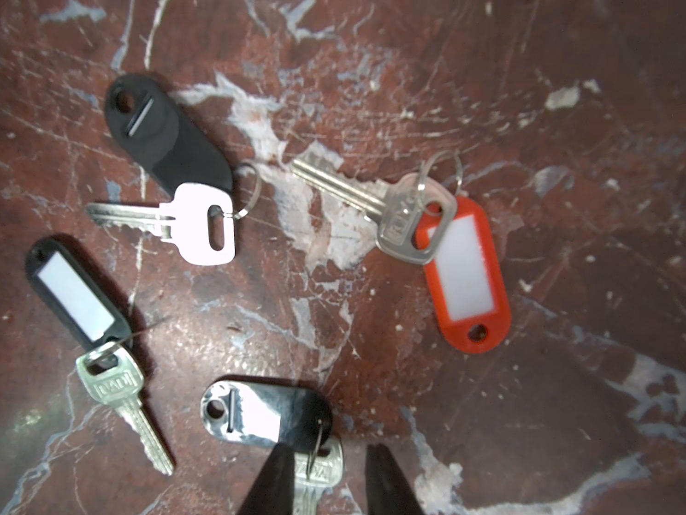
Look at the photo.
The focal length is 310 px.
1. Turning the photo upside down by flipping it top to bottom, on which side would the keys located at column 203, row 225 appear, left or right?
Left
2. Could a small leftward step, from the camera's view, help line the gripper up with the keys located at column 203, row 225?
Yes
